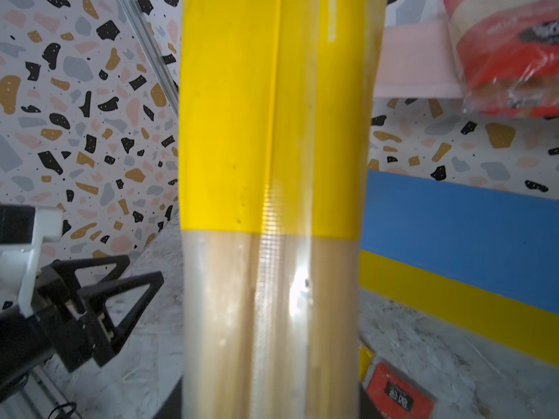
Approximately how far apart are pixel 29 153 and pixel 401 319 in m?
0.872

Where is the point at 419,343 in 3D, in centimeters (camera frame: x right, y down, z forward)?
(25.3, 22.8, 44.1)

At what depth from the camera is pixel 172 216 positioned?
2.881ft

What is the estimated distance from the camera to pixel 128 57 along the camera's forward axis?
64.5 centimetres

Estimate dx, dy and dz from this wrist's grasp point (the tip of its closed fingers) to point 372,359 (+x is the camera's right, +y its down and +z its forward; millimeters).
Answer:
(173, 205, 341)

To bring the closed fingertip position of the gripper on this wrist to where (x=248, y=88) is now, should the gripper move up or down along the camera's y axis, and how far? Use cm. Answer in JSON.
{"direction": "up", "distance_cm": 7.7}

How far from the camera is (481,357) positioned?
1.353 feet

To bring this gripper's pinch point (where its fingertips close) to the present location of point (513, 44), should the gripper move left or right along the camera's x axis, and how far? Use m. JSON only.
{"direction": "right", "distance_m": 0.160}

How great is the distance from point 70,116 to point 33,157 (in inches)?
4.99

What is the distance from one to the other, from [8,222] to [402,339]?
0.567 metres

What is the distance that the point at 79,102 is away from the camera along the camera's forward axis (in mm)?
570

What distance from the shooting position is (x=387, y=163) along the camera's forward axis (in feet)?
2.099

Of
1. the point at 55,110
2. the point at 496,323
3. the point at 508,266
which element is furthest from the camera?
the point at 55,110

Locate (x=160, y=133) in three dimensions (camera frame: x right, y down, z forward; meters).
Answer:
(-0.405, -0.241, 0.775)

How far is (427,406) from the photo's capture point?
366 mm

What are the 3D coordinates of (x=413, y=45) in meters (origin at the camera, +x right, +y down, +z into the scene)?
(0.164, -0.190, 0.298)

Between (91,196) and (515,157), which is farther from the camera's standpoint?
(91,196)

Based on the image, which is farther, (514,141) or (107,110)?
(107,110)

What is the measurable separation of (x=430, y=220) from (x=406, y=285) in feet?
0.477

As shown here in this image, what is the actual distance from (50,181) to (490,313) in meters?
0.980

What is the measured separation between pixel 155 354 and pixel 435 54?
685 mm

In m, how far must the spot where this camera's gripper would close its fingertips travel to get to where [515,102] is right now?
0.215

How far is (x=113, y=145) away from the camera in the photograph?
2.154 ft

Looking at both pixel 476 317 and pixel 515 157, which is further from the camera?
pixel 515 157

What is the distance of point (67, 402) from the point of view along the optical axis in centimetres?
47.3

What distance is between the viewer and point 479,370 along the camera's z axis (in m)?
0.402

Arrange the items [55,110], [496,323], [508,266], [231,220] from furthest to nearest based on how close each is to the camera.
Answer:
1. [55,110]
2. [496,323]
3. [508,266]
4. [231,220]
